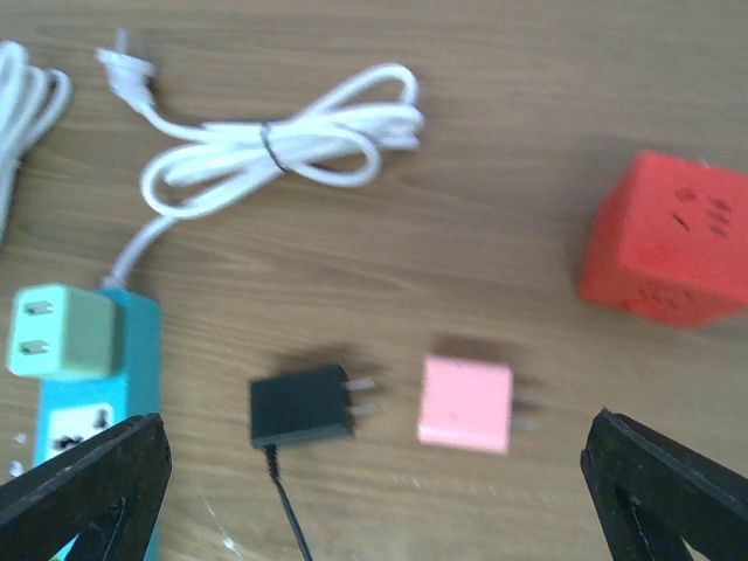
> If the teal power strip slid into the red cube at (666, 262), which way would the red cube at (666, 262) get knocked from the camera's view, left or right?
right
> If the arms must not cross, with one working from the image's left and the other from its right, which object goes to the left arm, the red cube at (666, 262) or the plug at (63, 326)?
the plug
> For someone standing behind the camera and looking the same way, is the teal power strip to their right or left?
left
